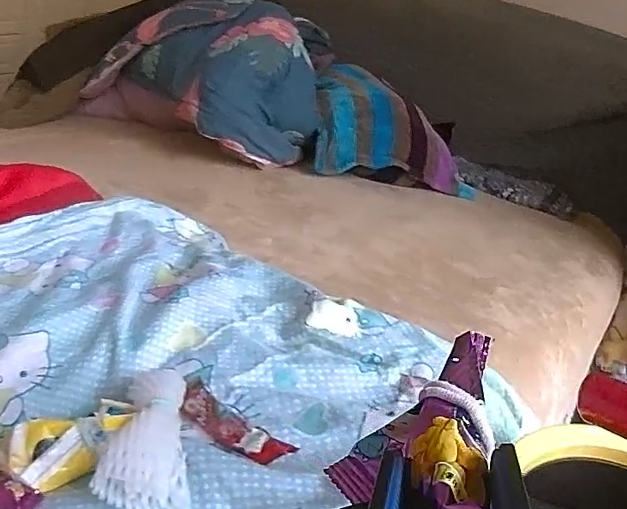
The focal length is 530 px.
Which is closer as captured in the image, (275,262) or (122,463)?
(122,463)

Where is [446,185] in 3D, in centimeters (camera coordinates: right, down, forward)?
(31.4, -17.1, 124.1)

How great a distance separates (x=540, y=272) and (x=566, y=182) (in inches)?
30.74

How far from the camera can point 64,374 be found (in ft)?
1.279

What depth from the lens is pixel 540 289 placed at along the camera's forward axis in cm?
77.4

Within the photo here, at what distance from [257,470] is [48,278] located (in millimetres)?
347

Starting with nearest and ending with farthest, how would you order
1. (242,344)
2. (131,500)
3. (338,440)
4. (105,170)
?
(131,500) < (338,440) < (242,344) < (105,170)

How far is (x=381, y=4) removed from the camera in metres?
1.837

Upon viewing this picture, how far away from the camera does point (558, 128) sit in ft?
4.850

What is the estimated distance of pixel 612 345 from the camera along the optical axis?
94.6 cm

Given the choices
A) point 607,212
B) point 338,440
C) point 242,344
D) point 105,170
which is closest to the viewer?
point 338,440

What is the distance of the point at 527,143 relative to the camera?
1.538 metres

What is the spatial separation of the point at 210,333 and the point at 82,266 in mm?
204

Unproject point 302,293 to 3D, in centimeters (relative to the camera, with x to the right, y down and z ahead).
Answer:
(-1.1, 3.9, 53.6)

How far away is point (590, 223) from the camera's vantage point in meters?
1.345

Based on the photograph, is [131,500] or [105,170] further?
[105,170]

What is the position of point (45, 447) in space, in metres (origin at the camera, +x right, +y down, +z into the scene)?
(-0.178, 0.110, 0.290)

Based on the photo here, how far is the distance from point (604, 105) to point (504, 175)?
388mm

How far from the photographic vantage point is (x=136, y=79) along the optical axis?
1443 millimetres

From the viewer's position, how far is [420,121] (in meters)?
1.271

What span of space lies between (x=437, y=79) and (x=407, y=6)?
34.8 centimetres

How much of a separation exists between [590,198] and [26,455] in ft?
5.185

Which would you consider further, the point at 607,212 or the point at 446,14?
the point at 446,14
